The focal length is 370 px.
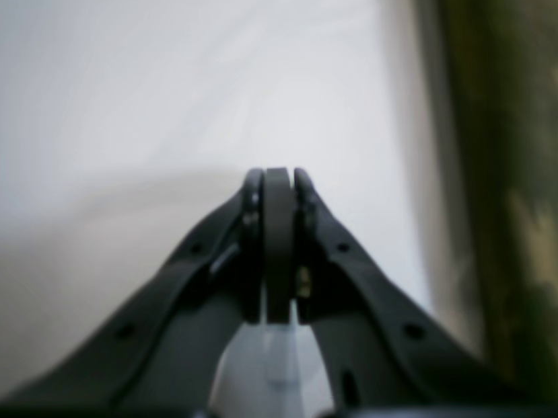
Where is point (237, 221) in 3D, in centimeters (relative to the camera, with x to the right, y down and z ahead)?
(-1.1, 0.3, 9.4)

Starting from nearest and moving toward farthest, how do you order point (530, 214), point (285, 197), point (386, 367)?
point (386, 367), point (285, 197), point (530, 214)

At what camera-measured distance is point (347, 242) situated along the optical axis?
0.086 metres

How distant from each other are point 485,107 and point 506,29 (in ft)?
0.105

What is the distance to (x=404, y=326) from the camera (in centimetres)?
6.3

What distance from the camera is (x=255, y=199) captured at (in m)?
0.102

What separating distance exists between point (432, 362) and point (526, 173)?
122 millimetres

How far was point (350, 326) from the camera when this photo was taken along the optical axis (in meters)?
0.075

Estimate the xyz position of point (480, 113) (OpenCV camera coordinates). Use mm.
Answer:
(81, -39, 149)

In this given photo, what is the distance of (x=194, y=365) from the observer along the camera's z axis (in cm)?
7.7

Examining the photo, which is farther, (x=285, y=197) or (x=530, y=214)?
(x=530, y=214)

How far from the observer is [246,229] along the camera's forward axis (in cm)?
9.4

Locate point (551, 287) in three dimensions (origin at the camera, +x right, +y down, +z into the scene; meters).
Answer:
(0.105, 0.031, 0.141)

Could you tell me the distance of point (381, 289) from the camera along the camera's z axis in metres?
0.071

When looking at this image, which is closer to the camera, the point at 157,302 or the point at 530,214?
the point at 157,302

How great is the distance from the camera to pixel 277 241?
0.315ft

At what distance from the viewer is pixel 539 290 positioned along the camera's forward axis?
0.464 ft

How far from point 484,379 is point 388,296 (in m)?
0.020

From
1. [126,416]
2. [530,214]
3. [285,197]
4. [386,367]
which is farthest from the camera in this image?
[530,214]

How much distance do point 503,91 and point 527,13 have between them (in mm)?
33

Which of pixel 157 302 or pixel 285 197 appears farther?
pixel 285 197

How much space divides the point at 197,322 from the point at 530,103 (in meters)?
0.152

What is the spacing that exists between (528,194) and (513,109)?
35mm
